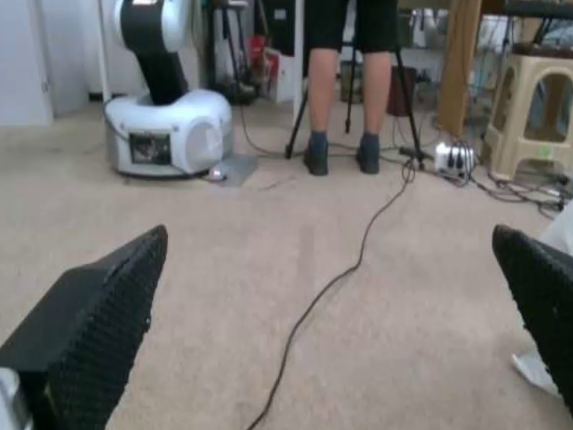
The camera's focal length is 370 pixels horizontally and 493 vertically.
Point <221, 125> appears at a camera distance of 1.66 m.
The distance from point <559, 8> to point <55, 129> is 2.66 m.
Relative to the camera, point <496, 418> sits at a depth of 0.68 m.
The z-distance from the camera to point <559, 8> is 1.71 m.
